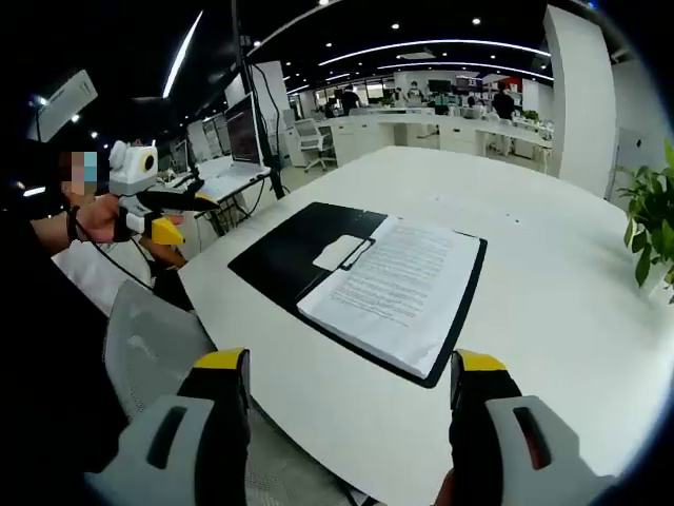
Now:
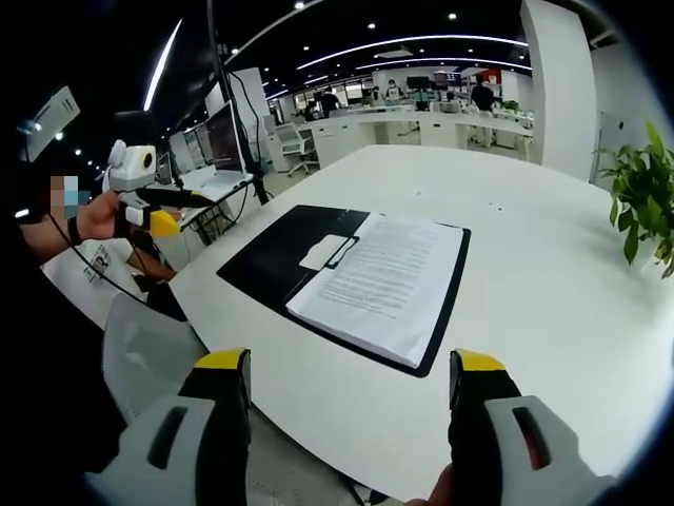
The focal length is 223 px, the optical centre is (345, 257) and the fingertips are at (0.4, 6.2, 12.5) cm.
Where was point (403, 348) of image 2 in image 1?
[413, 357]
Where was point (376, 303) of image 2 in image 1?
[388, 309]
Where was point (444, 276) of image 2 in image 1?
[459, 287]
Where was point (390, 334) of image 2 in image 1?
[400, 342]
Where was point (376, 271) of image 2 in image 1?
[390, 276]
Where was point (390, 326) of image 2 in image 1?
[401, 334]
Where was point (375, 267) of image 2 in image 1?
[390, 272]
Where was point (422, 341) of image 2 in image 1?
[433, 351]
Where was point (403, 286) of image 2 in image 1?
[417, 293]
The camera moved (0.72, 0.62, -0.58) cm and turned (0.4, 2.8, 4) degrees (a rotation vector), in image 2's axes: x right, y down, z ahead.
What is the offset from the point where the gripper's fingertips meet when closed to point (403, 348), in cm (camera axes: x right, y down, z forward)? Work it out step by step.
Same point in image 1: (413, 357)
Lens distortion: small
With the camera's turn undone = (413, 357) rotated by (-0.4, -2.8, -4) degrees = (408, 353)
Shift in x = 408 - 403 = 5 px, too small to triangulate
Depth by eye: about 24.6 cm
Right of the camera: about 7.0 cm
Down from the camera: about 11.0 cm
From the fingertips = (right, down, depth) - fingertips = (7.0, 11.0, 24.6) - (0.4, 6.2, 12.5) = (6.6, 4.8, 12.1) cm
Between the fingers? no
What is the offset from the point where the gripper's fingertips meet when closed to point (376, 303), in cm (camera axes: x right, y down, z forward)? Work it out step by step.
Same point in image 1: (388, 309)
Lens distortion: small
With the camera's turn undone = (388, 309) rotated by (-0.4, -2.8, -4) degrees = (380, 307)
Shift in x = 380 - 376 = 4 px, too small to triangulate
Depth by eye: about 30.9 cm
Right of the camera: about 4.4 cm
Down from the camera: about 6.5 cm
From the fingertips = (right, down, depth) - fingertips = (4.4, 6.5, 30.9) - (0.4, 6.2, 12.5) = (4.0, 0.3, 18.4) cm
Between the fingers? no
